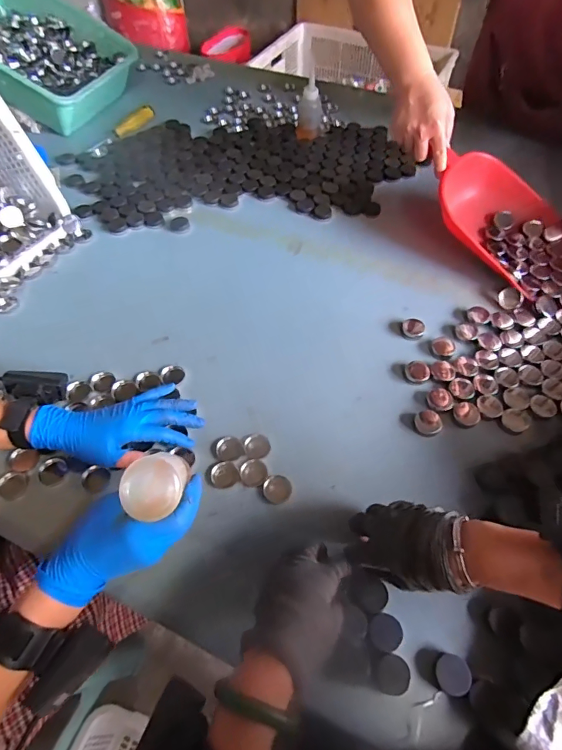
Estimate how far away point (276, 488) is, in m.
0.524
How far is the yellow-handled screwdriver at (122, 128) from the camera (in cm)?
98.2
